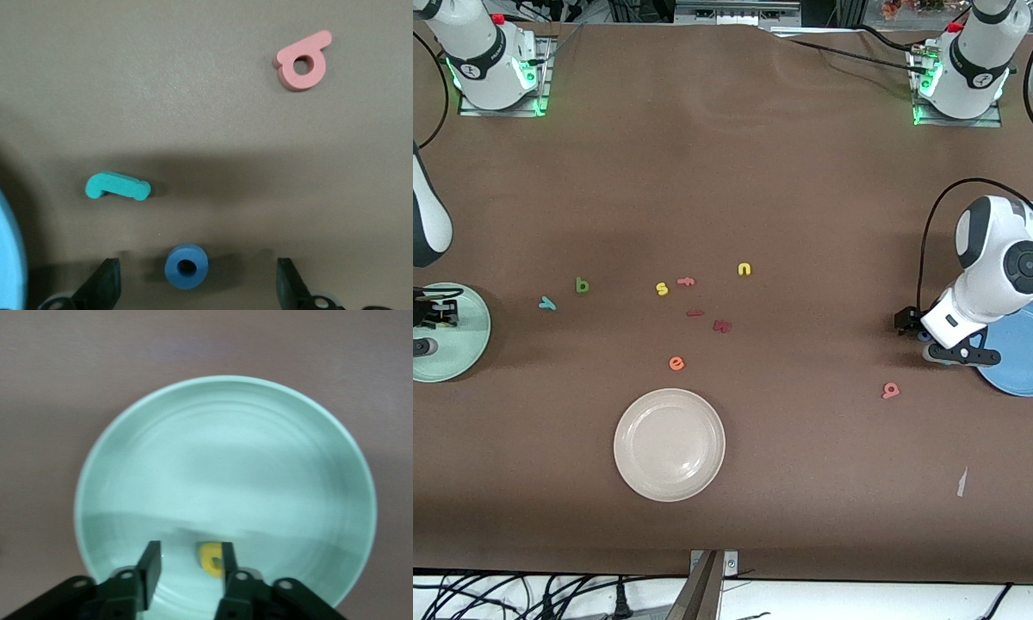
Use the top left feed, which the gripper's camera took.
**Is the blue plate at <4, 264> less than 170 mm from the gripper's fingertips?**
Yep.

